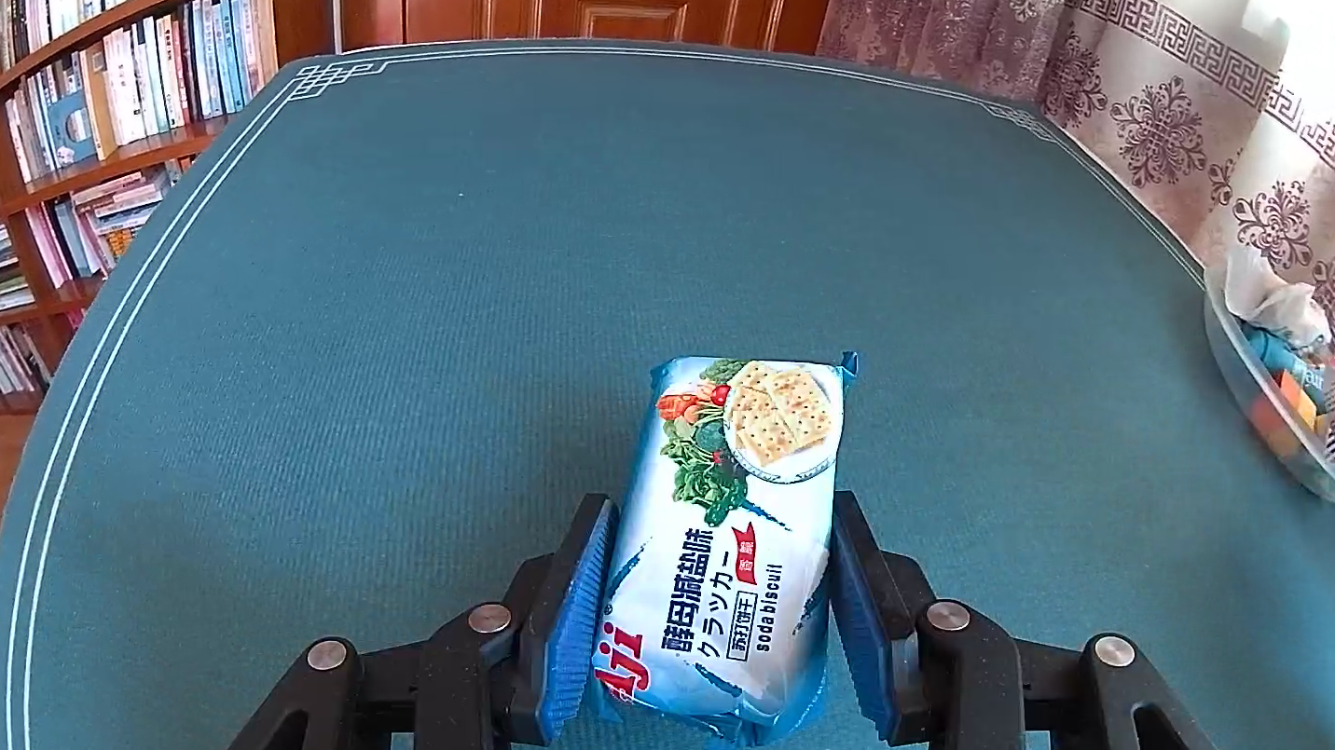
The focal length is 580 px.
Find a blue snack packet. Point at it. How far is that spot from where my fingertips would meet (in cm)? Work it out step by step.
Where the fingertips would meet: pixel (721, 505), depth ≈ 13.1 cm
Blue snack packet: pixel (711, 634), depth ≈ 8.4 cm
Forward = object depth − fingertip depth = 8.4 − 13.1 = -4.7 cm
Right of the fingertips ≈ -0.2 cm
Down from the fingertips ≈ 1.0 cm
Straight-line distance = √(forward² + right² + down²) = √((-4.7)² + (-0.2)² + 1.0²) = 4.8 cm
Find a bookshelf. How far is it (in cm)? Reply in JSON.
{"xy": [287, 11], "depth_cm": 48.0}
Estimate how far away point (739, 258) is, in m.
0.232
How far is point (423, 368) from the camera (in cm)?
16.5
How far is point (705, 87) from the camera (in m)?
0.362
